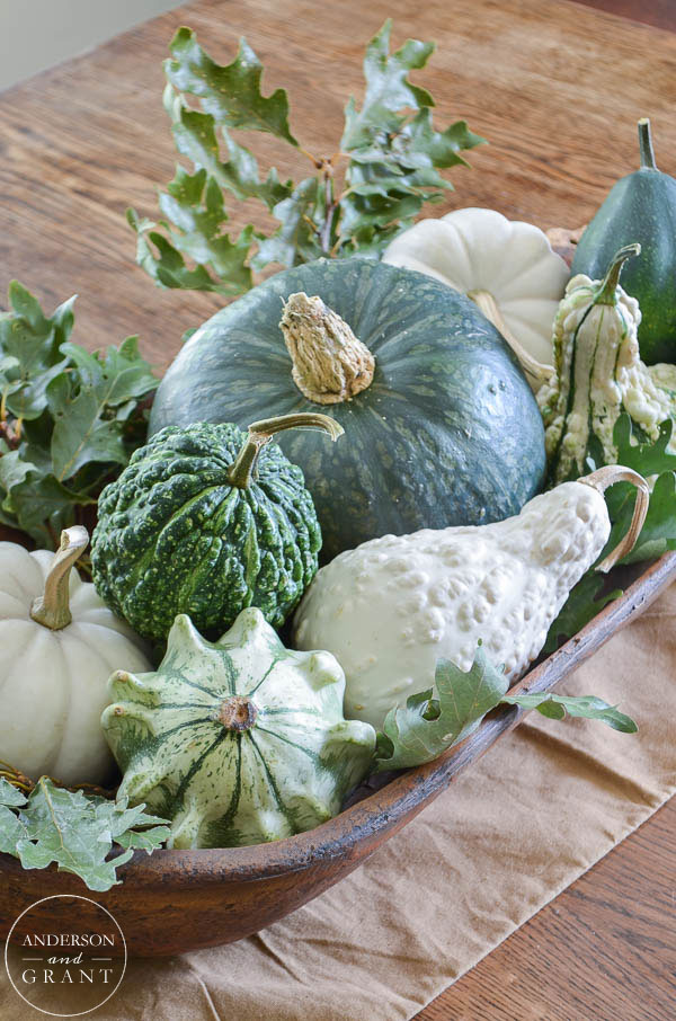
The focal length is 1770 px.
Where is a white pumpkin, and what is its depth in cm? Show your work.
Pixel: (491, 272)
Edge pixels: (419, 222), (552, 314)
Size in the image = sqrt((552 - 419)**2 + (314 - 222)**2) = 162 px
Real size ~ 9.5 cm
Depth = focal length * real size / size in the image = 1770 * 9.5 / 162 = 103.8 cm
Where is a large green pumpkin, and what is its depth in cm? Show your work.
Pixel: (391, 425)
Edge pixels: (192, 337), (543, 462)
Size in the image = sqrt((543 - 192)**2 + (462 - 337)**2) = 373 px
Real size ~ 18.5 cm
Depth = focal length * real size / size in the image = 1770 * 18.5 / 373 = 87.8 cm
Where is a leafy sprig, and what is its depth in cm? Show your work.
Pixel: (303, 206)
Edge pixels: (127, 213), (462, 122)
Size in the image = sqrt((462 - 127)**2 + (213 - 122)**2) = 347 px
Real size ~ 21.1 cm
Depth = focal length * real size / size in the image = 1770 * 21.1 / 347 = 107.6 cm
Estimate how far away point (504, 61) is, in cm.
137.7
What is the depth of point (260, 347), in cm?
89.0
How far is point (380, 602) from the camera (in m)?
0.796
